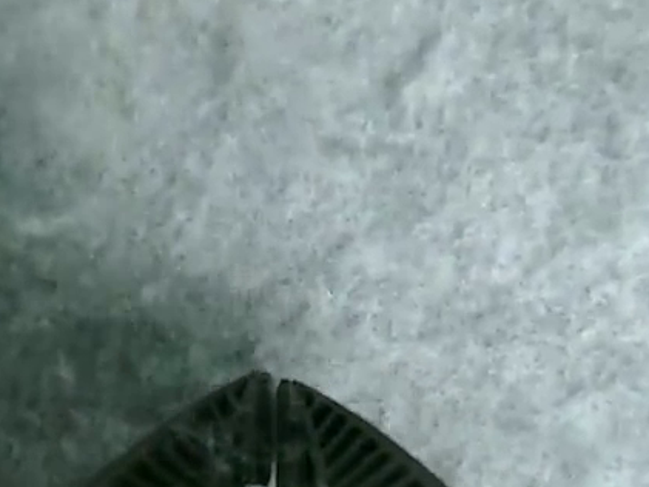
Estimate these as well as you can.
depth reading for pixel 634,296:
0.133 meters
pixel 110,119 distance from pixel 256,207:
0.034 meters
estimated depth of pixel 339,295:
0.133 meters
